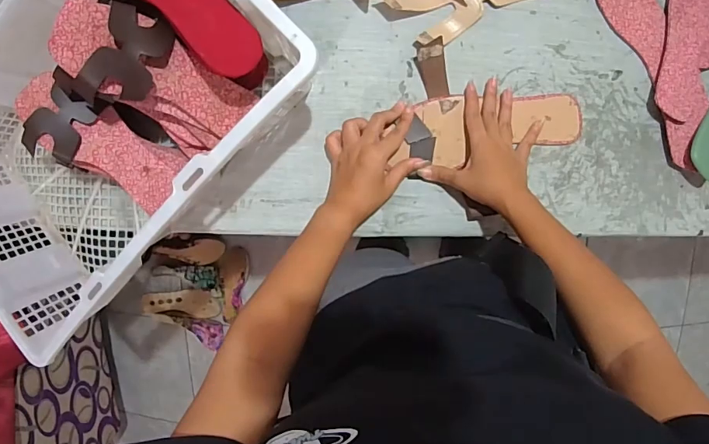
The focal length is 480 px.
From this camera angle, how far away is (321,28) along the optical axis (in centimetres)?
53.5

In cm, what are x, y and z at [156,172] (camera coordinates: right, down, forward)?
(-23.0, -5.6, 52.2)

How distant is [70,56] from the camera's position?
0.38 meters

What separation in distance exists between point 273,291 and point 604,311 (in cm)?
27.5

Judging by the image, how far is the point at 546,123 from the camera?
1.714ft

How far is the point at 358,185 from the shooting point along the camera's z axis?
498mm

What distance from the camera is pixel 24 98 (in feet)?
1.44

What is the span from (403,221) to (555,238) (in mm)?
190

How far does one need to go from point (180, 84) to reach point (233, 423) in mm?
331

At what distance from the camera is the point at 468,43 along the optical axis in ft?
1.72

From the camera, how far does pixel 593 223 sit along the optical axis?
53.2 centimetres

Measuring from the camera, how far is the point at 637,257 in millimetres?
1232

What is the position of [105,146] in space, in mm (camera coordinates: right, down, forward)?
(-286, -84, 494)

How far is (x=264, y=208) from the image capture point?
0.57 metres

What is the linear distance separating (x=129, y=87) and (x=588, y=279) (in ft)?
1.47

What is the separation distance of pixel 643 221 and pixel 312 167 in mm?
418

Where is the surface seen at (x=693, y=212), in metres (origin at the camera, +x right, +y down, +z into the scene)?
(0.445, -0.008, 0.516)
